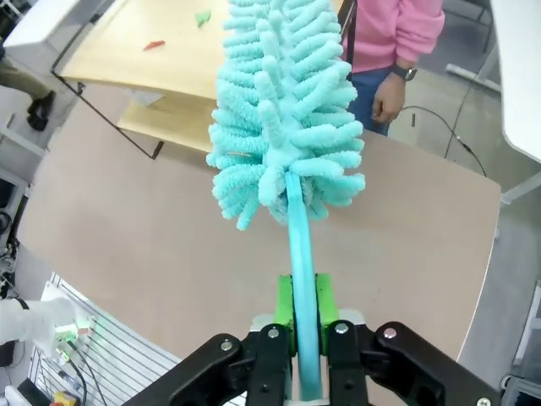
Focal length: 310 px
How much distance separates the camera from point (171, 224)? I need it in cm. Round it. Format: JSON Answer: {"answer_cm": 62}
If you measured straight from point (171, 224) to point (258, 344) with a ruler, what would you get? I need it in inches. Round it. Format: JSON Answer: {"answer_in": 22}
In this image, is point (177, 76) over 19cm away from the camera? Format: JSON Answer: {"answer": true}
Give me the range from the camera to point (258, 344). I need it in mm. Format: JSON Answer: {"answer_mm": 101}
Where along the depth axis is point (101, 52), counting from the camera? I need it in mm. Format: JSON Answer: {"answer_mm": 342}
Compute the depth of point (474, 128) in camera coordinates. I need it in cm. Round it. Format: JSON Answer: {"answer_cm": 138}
